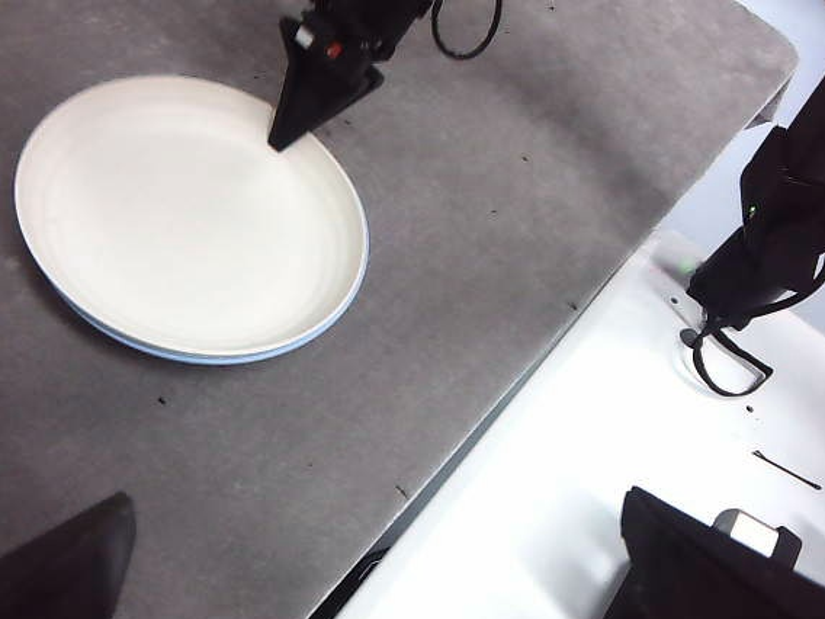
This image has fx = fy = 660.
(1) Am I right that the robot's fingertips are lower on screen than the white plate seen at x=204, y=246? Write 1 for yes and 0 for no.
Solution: 1
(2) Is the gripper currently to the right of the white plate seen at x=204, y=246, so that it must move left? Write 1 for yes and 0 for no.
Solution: 1
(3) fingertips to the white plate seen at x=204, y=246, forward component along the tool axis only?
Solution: Roughly 33.8 centimetres
